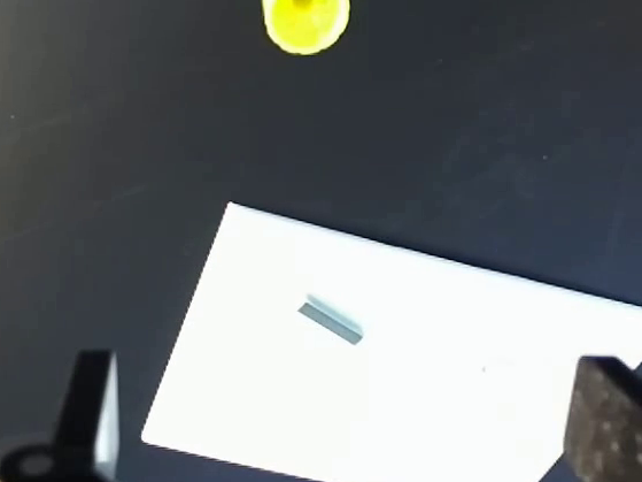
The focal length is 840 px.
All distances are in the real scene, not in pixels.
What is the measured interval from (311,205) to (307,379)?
0.461ft

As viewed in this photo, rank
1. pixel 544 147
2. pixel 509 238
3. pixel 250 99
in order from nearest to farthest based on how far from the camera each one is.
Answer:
pixel 250 99 < pixel 544 147 < pixel 509 238

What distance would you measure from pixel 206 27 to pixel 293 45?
5.00 inches

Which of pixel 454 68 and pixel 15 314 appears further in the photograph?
pixel 15 314

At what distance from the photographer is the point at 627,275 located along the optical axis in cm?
56.1

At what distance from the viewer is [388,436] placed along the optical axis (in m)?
0.624

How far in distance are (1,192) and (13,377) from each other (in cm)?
15.2

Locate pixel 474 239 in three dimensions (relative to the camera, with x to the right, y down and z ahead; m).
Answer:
(0.091, 0.000, 0.532)

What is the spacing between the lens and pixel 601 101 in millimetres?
486

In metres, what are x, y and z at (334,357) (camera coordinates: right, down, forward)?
(0.008, 0.079, 0.574)

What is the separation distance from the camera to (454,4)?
0.444m

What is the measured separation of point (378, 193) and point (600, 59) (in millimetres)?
132

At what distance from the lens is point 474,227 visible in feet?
1.726

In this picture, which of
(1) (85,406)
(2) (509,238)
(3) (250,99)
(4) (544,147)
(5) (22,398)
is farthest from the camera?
(5) (22,398)

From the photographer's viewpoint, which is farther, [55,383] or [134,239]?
[55,383]

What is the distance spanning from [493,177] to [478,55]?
7.7 centimetres

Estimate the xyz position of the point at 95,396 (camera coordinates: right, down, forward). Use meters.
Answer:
(-0.036, 0.025, 0.131)

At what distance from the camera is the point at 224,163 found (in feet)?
1.576

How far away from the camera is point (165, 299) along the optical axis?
0.532 metres

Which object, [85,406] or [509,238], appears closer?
[85,406]

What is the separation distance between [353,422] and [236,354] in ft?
0.355

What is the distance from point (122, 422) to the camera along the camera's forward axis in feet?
1.948

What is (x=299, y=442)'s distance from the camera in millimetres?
619
